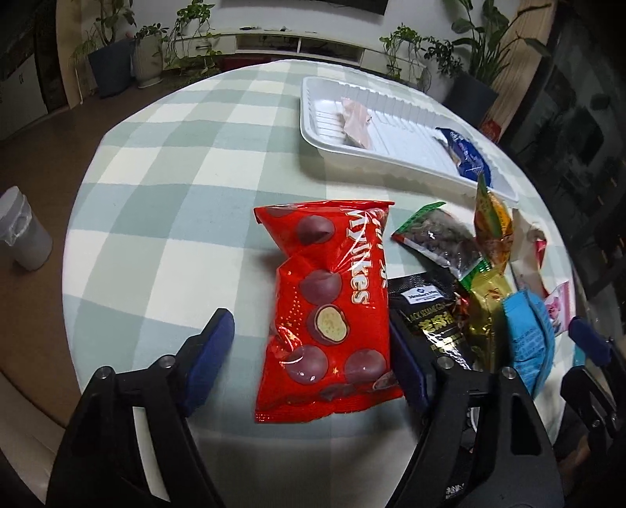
Is it the case that the gold packet at (489, 309) is closer to the camera than the green-edged packet at (442, 238)? Answer yes or no.
Yes
Along the viewing direction, how far away is the black sachet at (430, 313)? A rough figure will do.
11 centimeters
Using depth, how far is the black sachet at (430, 313) from the gold packet at (489, 309)? A rough figure will do.
3 centimeters
Depth check: is the spot at pixel (173, 76) in front of the spot at pixel (185, 212) from the camera's point of view? Answer yes or no.
No
Camera-to-spot at pixel (217, 59) range? A rough figure will do.
135 centimeters
how far the spot at pixel (339, 93) from the green-edged packet at (442, 238)
A rough figure will do.
25 centimeters
Of the spot at pixel (209, 316) and the spot at pixel (339, 93), which lies nearer to the camera?
The spot at pixel (209, 316)
From the spot at pixel (185, 212), how far is the spot at pixel (217, 59)? A rough figure will do.
198 centimeters
